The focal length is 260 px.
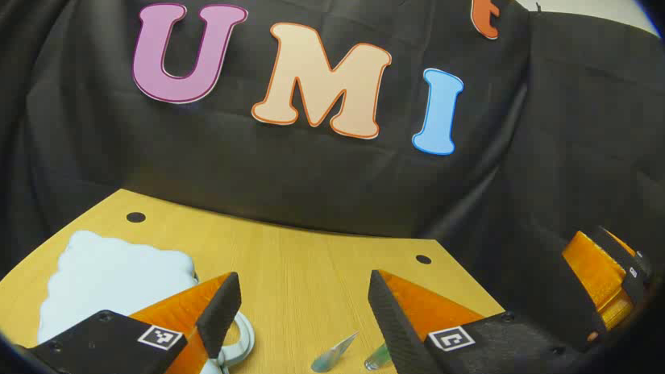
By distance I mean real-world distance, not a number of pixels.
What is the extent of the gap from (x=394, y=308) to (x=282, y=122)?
0.584 metres

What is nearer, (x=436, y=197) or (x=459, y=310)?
(x=459, y=310)

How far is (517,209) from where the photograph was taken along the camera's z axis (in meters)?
0.676

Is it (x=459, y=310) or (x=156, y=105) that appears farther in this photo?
(x=156, y=105)

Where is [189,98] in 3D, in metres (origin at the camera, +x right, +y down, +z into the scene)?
(-0.352, -0.243, 0.529)

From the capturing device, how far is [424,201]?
0.777 m

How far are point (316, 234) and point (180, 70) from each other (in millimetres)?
613

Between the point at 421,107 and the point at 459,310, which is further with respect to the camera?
the point at 421,107

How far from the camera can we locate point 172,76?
0.497 metres

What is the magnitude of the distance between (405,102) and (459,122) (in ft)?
0.667

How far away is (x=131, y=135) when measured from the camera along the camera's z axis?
0.551m

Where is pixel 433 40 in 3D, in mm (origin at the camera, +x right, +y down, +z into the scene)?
(314, -478, 608)

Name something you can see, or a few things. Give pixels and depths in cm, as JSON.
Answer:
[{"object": "wooden table", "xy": [300, 273], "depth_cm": 51.1}]

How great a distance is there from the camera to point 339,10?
0.516 meters

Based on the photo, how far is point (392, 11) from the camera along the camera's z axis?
54.6 cm

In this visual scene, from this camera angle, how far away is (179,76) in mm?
501

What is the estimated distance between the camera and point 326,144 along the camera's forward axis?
663mm

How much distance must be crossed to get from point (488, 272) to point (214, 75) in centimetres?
101.5
